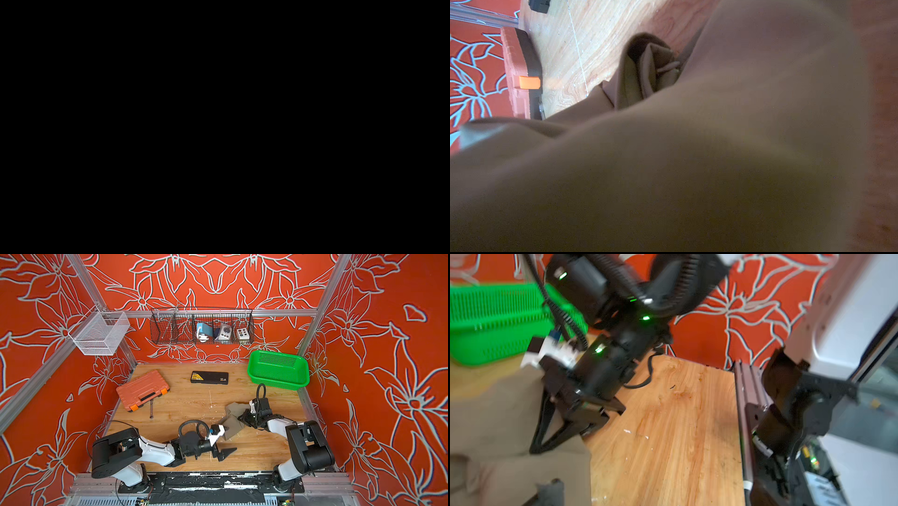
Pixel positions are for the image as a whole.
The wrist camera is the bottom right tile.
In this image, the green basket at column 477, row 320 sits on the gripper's left.
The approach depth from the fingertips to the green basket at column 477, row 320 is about 10.6 inches.
